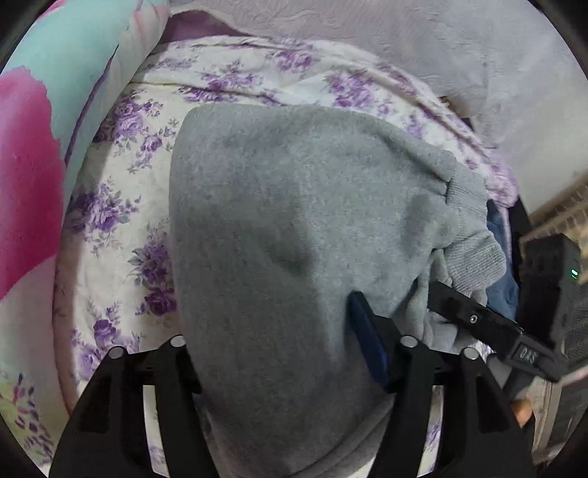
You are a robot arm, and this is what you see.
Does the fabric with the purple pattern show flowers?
Yes, purple flowers.
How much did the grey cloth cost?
The photo can't tell us what the grey cloth cost.
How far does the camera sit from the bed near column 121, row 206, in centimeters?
About 13.5 centimeters.
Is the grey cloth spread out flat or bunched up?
Bunched up.
